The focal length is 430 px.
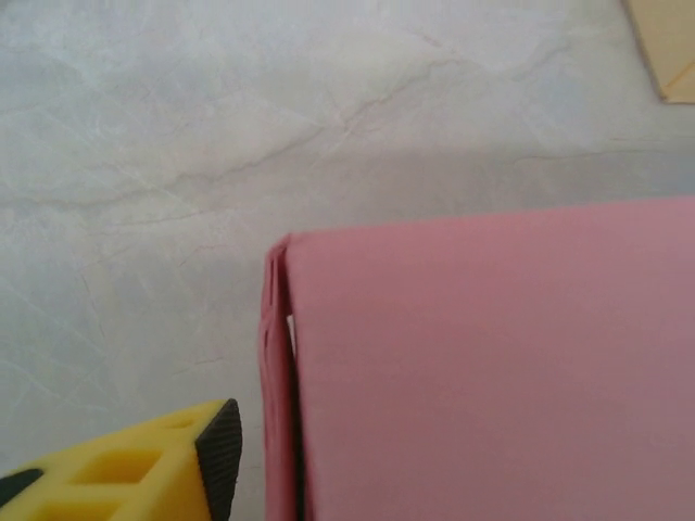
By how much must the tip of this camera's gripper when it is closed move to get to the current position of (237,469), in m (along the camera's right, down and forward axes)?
(-0.024, 0.011, 0.001)

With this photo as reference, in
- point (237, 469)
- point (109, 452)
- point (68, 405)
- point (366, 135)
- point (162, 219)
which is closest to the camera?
point (109, 452)

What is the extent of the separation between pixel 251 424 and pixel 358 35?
0.583 ft

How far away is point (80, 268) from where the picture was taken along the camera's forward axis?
0.150 m

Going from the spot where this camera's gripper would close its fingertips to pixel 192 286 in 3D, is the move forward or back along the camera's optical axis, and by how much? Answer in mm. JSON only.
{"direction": "forward", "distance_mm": 58}

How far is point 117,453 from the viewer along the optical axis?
0.226 feet

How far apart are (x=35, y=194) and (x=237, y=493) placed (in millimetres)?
132

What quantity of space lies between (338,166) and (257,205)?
36 millimetres

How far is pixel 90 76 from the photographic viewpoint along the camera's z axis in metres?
0.183

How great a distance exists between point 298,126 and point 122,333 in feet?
0.346

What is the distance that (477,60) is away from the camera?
201 millimetres

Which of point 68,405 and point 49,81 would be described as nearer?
point 68,405

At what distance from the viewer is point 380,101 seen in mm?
188

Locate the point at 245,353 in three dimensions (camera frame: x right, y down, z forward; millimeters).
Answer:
(-32, 31, 143)

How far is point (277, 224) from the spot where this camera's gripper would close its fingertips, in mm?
88

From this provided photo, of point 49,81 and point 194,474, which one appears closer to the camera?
point 194,474

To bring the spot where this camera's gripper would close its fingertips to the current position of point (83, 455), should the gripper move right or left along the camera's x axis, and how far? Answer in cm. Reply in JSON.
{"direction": "left", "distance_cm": 4.1}

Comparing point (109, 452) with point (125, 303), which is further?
point (125, 303)

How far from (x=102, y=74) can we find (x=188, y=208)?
0.262 feet

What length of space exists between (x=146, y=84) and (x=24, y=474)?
0.168 meters

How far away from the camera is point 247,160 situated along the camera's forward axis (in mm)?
172

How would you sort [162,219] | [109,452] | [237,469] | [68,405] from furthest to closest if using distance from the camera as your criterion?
[162,219] > [68,405] > [237,469] > [109,452]

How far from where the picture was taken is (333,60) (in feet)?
0.641

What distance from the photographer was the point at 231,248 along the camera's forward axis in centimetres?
15.7

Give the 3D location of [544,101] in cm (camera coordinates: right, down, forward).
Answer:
(9.3, -7.4, 19.4)

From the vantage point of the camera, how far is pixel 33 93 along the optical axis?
17.8 centimetres

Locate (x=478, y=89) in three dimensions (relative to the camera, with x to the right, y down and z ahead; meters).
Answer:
(0.063, -0.079, 0.194)
